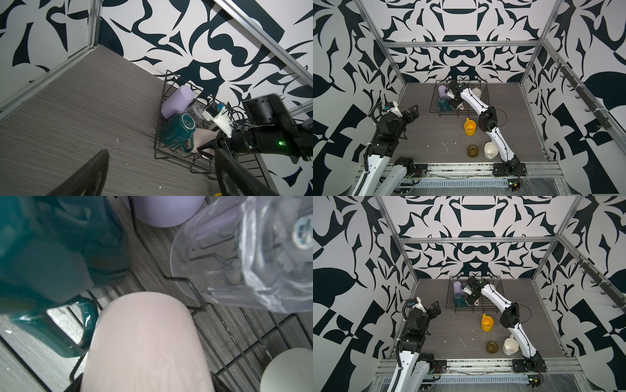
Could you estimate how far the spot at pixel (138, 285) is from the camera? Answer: ~16.7 cm.
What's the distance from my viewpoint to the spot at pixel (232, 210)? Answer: ~7.5 cm.
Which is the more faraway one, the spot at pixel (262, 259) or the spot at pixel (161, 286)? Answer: The spot at pixel (161, 286).
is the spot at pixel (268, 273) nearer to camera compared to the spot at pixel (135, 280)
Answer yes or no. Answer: Yes.
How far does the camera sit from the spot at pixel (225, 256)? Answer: ~7.6 cm.
